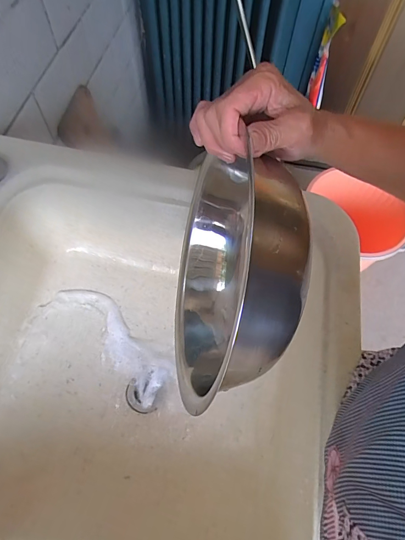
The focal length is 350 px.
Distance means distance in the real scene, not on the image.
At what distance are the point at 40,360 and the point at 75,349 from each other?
0.178 ft

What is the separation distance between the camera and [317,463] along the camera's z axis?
37.0 cm

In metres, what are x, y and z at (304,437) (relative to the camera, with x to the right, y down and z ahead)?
(0.122, 0.200, 0.414)

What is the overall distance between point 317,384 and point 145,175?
36.7cm

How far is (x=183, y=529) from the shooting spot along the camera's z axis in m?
0.478

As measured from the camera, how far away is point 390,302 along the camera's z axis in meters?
1.332

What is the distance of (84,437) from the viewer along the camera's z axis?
1.800ft

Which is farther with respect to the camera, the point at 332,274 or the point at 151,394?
the point at 151,394

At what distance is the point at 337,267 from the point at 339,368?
139 mm

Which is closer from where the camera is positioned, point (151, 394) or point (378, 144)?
point (378, 144)

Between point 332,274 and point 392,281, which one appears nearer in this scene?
point 332,274

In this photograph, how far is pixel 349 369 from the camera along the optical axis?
1.313 ft

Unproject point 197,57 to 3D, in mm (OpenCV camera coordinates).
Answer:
(-13, -625, 1046)

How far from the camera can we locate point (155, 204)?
0.515m

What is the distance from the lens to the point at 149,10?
992mm

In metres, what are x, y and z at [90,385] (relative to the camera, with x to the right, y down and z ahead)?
(-0.183, 0.190, 0.584)

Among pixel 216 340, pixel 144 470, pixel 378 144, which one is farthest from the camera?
pixel 144 470

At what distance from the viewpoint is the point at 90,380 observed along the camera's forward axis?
587 mm

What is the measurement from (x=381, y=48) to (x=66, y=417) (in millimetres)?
1656

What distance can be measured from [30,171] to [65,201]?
0.060 meters

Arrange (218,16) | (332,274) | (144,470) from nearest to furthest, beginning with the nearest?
(332,274)
(144,470)
(218,16)

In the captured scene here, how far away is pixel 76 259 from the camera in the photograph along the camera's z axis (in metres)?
0.636

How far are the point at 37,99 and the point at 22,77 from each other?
0.051m
